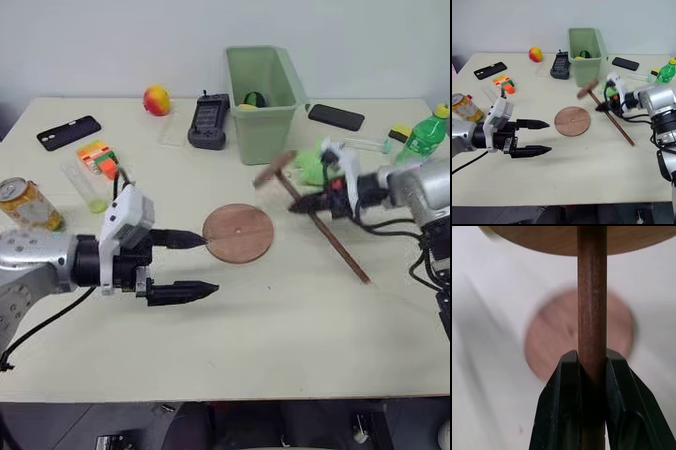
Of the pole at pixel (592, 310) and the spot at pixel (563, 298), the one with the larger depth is the spot at pixel (563, 298).
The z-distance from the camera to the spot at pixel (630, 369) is 7.2 centimeters.
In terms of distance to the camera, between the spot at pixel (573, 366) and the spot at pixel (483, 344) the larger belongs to the spot at pixel (483, 344).
